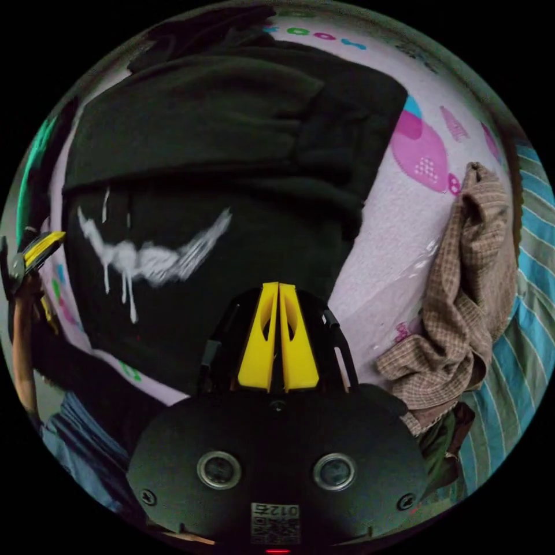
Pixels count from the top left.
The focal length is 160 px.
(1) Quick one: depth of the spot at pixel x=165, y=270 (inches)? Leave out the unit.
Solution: 7.0
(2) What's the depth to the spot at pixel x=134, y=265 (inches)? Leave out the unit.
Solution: 6.9
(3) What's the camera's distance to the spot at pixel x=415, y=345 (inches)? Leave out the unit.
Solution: 7.5
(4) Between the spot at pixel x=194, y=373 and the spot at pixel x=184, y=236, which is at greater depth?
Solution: spot at pixel x=194, y=373
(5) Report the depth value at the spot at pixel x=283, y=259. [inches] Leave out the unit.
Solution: 6.7
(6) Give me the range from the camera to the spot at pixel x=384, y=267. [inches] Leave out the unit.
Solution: 7.1
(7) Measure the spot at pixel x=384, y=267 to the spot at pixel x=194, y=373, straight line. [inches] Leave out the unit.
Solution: 13.6
